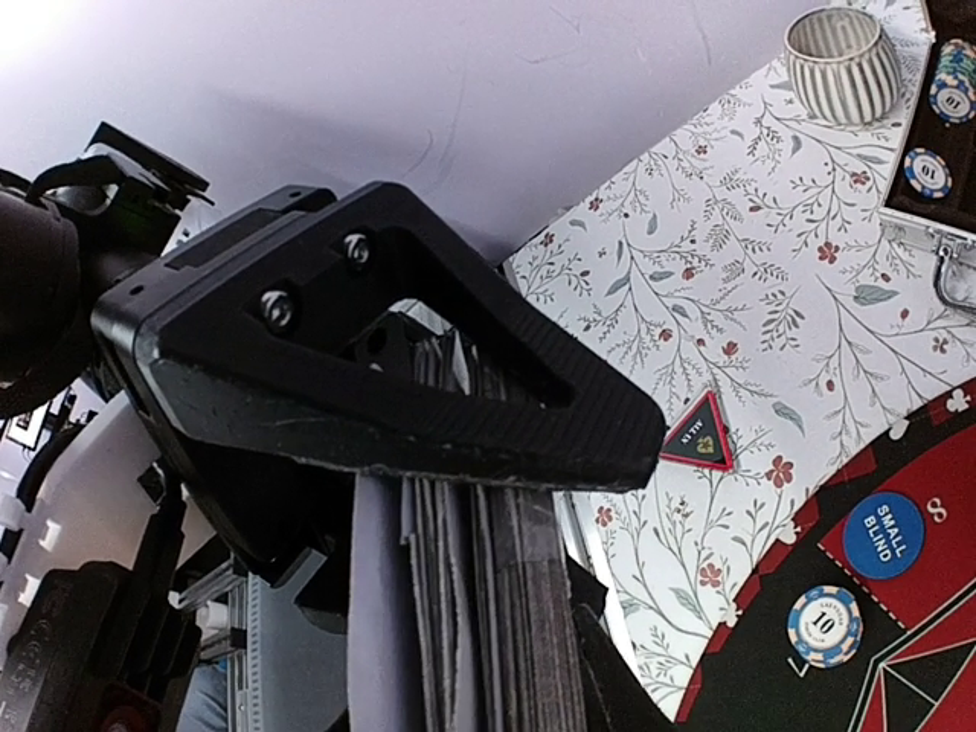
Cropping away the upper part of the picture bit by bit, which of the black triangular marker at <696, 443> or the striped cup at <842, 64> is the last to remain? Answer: the black triangular marker
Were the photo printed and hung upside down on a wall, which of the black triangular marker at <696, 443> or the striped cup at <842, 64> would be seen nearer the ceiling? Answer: the black triangular marker
